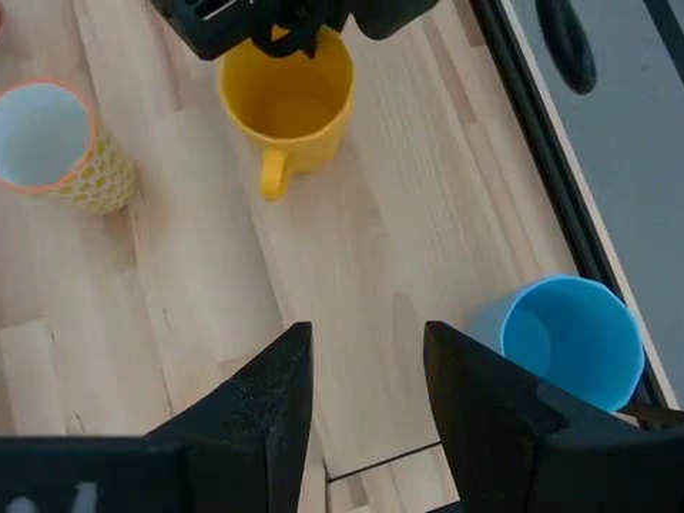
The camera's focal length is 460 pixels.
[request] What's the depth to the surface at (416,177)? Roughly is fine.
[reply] Roughly 16in.
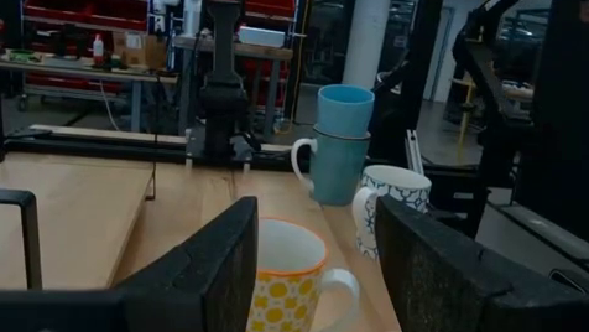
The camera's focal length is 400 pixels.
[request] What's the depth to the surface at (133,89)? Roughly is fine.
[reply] Roughly 126in.
